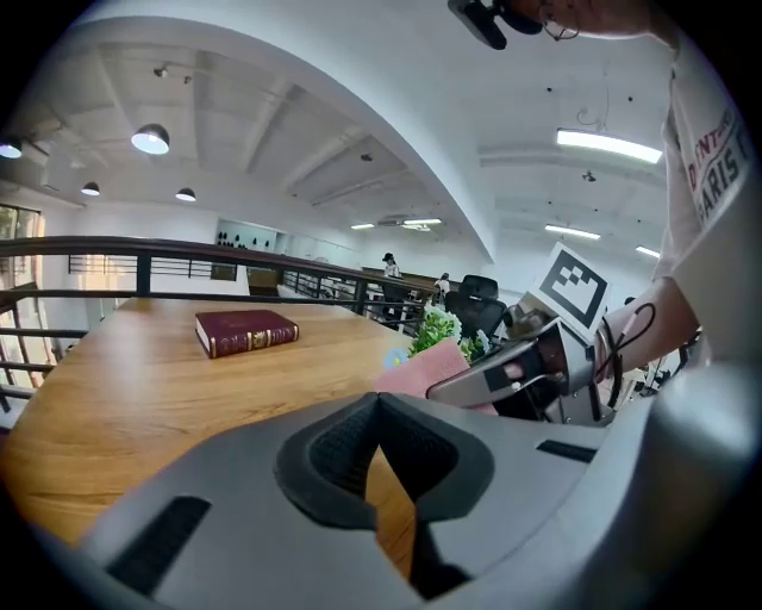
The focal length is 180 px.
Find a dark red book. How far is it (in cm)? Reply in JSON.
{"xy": [244, 331], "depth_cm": 33.1}
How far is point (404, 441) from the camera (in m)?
0.08
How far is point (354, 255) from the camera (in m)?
6.13
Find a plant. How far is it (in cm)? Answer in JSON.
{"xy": [441, 329], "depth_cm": 23.6}
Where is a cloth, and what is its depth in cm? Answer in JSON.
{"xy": [423, 372], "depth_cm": 16.3}
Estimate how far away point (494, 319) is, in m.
1.24
